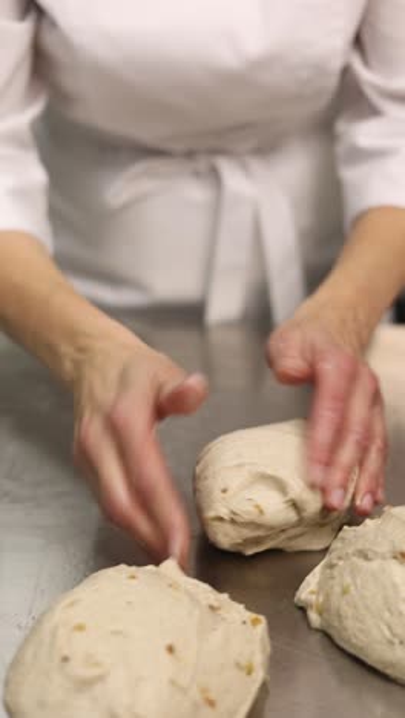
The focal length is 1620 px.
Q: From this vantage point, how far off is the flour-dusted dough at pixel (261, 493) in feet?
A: 4.8 ft
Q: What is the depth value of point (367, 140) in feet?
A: 6.0 ft
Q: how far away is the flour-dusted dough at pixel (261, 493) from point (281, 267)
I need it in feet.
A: 1.7 ft
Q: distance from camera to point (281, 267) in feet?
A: 6.2 ft
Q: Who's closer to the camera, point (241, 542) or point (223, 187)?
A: Point (241, 542)
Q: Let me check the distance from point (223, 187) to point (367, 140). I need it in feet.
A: 0.6 ft
